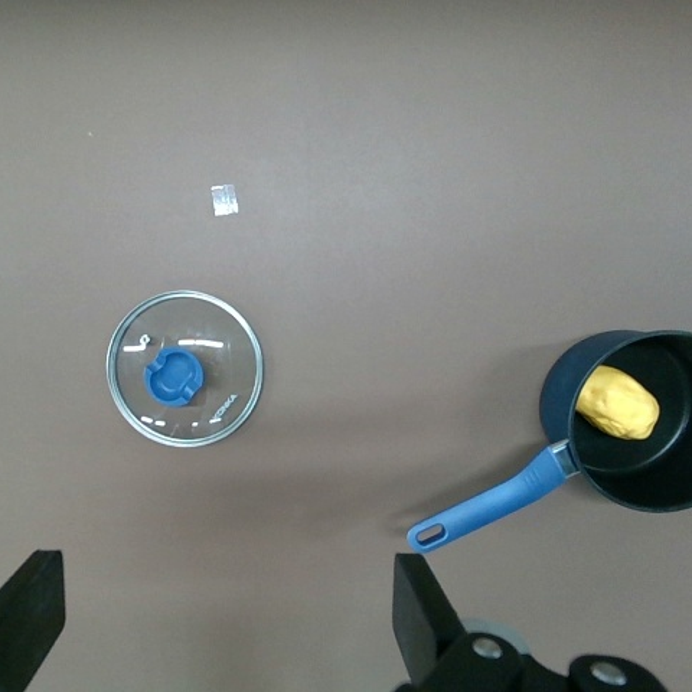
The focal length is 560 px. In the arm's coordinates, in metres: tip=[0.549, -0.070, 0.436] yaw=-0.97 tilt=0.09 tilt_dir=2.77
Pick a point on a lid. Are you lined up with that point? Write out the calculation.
Lid: pixel (229, 353)
Spot straight below the gripper: (289, 352)
Offset right in the picture ≈ -0.064 m
Offset up in the picture ≈ -0.001 m
Picture right, in the arm's axes = (cos(yaw), sin(yaw)) = (cos(-0.97), sin(-0.97)) = (0.565, -0.825)
Picture up, in the arm's axes = (-sin(yaw), cos(yaw)) = (0.825, 0.565)
Move = offset right * picture right + offset up * picture up = -0.064 * (0.565, -0.825) + (-0.001) * (0.825, 0.565) = (-0.037, 0.052) m
Goal = tip + move = (0.549, -0.070) + (-0.037, 0.052) = (0.512, -0.018) m
Distance to move = sqrt((-0.037)^2 + 0.052^2) = 0.064 m
Lined up (within 0.02 m)? 0.064 >= 0.02, so no
